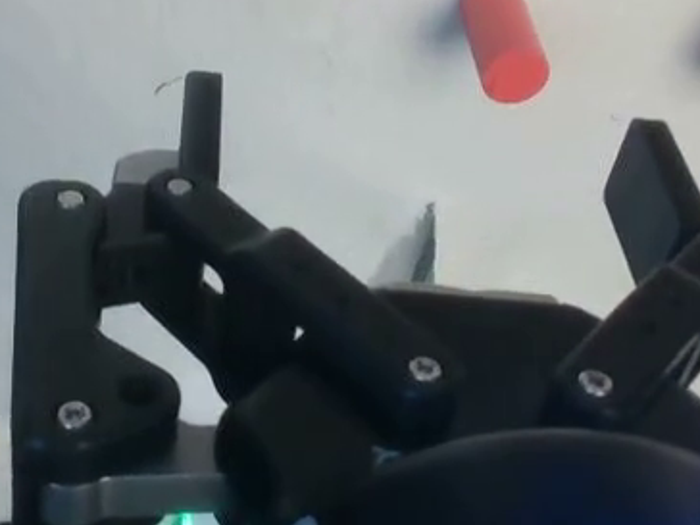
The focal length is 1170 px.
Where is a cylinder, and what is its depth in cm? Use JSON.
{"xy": [512, 66], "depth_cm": 49.2}
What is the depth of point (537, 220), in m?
0.633
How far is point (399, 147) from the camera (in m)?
0.596
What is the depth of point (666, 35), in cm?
55.7
